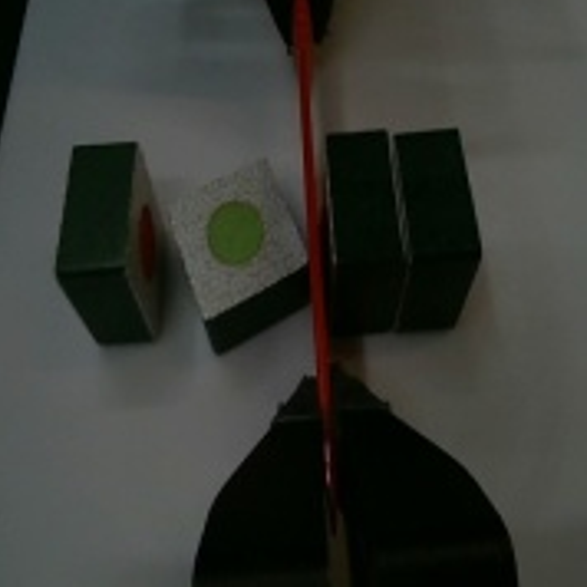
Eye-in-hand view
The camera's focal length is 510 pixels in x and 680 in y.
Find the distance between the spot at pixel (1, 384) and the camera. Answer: 148 mm
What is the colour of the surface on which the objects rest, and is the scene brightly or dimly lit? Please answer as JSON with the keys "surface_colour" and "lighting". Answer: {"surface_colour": "white or pale grey", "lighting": "dim"}
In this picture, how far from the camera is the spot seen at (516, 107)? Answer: 176 mm
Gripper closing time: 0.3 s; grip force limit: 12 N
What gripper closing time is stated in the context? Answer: 0.3 s
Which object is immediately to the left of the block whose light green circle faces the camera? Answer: A dark green block
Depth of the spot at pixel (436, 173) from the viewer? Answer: 128 mm
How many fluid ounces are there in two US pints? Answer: There are 32 US fluid ounces in two US pints.
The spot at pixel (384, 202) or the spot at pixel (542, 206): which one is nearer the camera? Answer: The spot at pixel (384, 202)
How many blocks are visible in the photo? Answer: There are four blocks visible in the photo.
